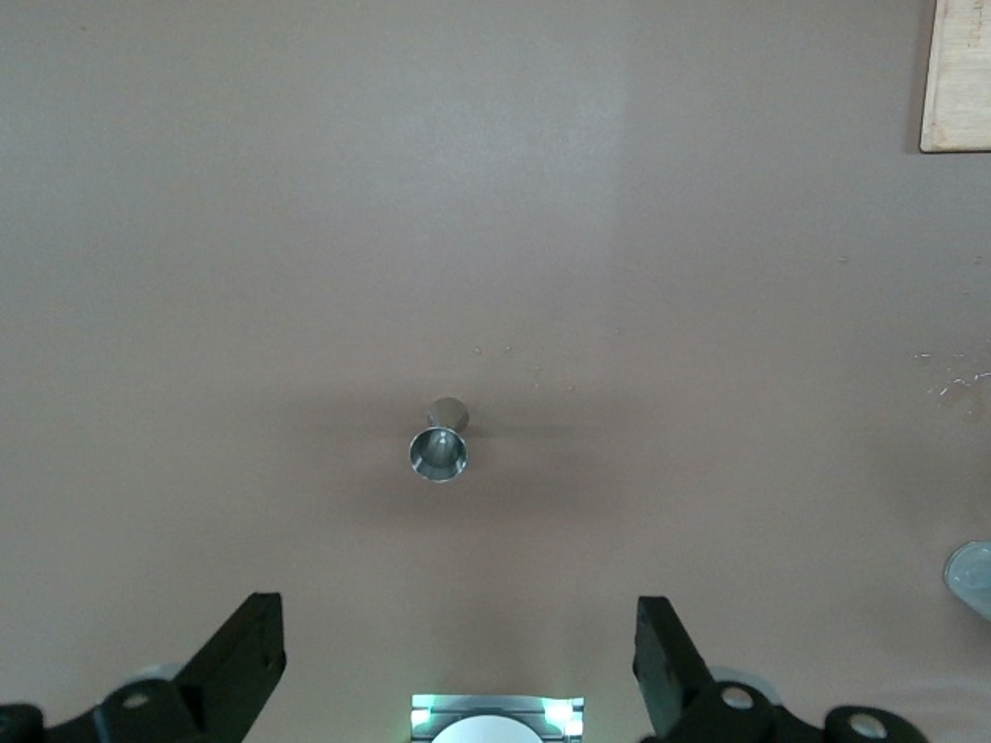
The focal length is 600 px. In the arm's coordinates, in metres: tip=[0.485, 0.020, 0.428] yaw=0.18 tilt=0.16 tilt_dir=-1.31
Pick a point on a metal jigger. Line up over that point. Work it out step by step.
Metal jigger: pixel (438, 452)
Spot straight below the gripper: (484, 333)
Gap right in the picture ≈ -0.041 m
Gap up in the picture ≈ -0.085 m
Picture right, in the arm's axes = (cos(yaw), sin(yaw)) = (cos(0.18), sin(0.18)) = (0.984, 0.179)
Picture up, in the arm's axes = (-sin(yaw), cos(yaw)) = (-0.179, 0.984)
Move = gap right × picture right + gap up × picture up = -0.041 × (0.984, 0.179) + (-0.085) × (-0.179, 0.984) = (-0.025, -0.091) m
Goal = tip + move = (0.485, 0.020) + (-0.025, -0.091) = (0.460, -0.071) m
Length of the move = √((-0.025)² + (-0.091)²) = 0.094 m
Lined up before the move (within 0.02 m)? 0.094 ≥ 0.02, so no
